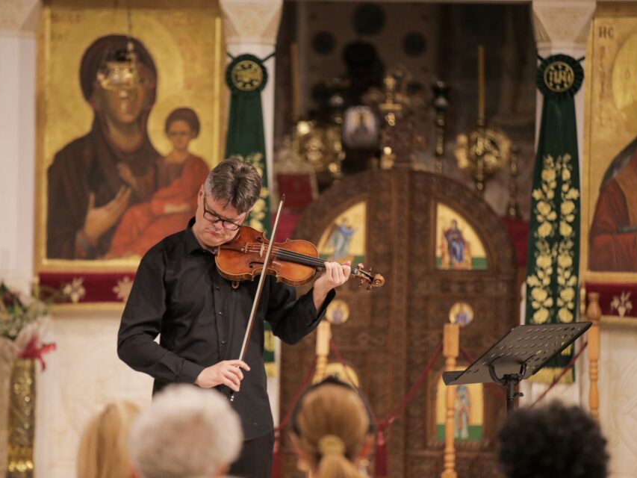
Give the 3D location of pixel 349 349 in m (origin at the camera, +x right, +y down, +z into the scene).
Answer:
(0.23, 0.82, 14.83)

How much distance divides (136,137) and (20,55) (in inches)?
41.1

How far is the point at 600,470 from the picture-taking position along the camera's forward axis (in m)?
5.13

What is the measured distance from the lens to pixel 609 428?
14537 mm

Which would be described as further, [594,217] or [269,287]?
[594,217]

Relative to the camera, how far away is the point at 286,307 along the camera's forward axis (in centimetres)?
873

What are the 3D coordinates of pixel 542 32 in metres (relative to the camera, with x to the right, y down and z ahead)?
(1.63, -1.50, 14.49)

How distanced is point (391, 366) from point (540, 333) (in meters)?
5.70

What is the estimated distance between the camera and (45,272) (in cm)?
1468

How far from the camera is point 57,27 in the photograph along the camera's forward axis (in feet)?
48.9

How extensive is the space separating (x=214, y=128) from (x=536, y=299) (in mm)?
2765

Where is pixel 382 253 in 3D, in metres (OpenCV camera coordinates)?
(0.48, 0.11, 14.83)

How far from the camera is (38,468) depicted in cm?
1476

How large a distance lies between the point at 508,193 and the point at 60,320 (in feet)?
19.8

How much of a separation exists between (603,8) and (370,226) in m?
2.34

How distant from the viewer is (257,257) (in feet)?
28.0

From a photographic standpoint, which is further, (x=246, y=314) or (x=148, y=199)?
(x=148, y=199)

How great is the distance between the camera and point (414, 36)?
20.6 metres

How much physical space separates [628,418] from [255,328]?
647 centimetres

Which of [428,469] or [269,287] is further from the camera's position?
[428,469]

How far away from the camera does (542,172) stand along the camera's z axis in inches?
562
